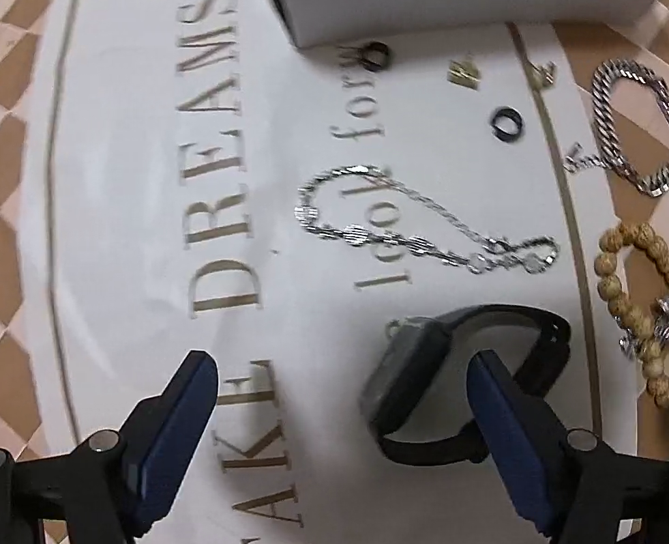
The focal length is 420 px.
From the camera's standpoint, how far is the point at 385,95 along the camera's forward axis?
0.155 m

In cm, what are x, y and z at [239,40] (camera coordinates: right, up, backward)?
(-4.3, 10.2, -16.2)

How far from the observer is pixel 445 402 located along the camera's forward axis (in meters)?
0.146

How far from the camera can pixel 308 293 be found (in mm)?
152

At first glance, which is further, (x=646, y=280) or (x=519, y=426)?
(x=646, y=280)

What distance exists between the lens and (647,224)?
0.463 ft

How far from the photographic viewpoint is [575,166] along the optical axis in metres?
0.147

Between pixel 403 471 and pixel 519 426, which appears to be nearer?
pixel 519 426

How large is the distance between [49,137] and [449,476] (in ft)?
0.779

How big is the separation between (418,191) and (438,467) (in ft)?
0.345

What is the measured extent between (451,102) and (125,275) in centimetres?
15.0

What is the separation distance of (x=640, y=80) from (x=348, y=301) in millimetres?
174

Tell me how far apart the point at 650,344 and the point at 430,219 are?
0.112 meters

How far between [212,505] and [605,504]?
14.8 cm

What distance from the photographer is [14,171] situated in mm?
168

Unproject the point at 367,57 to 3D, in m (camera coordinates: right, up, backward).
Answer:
(0.014, 0.088, -0.156)

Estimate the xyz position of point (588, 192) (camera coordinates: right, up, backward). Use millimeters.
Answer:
(103, 31, -146)

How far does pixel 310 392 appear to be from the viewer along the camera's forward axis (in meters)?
0.150

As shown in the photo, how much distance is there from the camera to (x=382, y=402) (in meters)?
0.119

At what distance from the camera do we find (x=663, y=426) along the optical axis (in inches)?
5.36

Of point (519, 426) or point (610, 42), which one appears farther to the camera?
point (610, 42)
